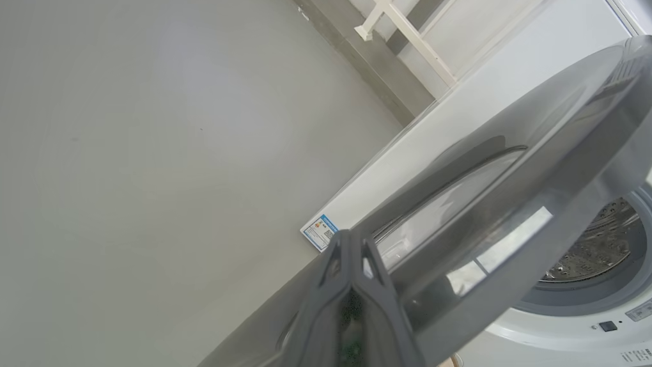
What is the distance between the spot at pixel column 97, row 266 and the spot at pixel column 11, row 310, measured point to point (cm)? They're about 12.2 centimetres apart.
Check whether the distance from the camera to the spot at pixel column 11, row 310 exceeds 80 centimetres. No.
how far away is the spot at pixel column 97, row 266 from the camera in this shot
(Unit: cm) I'd estimate 55.7 centimetres.
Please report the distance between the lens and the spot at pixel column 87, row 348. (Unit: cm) 49.8 centimetres from the camera.
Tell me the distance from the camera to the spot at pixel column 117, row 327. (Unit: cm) Maybe 53.4 centimetres.
